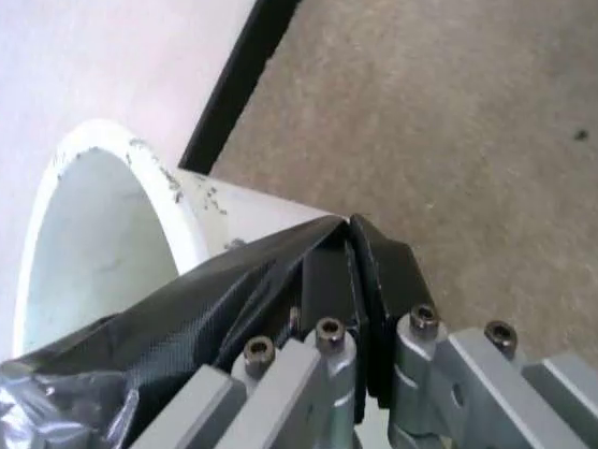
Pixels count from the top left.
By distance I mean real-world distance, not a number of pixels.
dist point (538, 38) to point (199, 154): 42.9 cm
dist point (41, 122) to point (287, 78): 28.2 cm
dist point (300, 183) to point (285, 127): 6.2 cm
